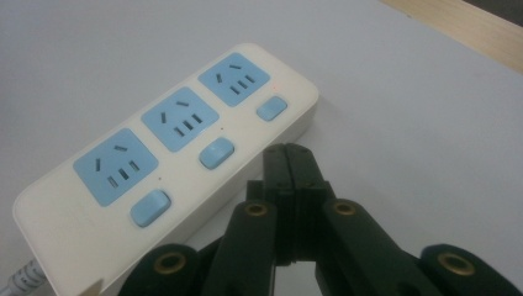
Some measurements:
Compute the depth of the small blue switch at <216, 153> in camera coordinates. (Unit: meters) 0.141 meters
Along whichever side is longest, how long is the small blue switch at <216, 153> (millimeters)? 19 millimeters
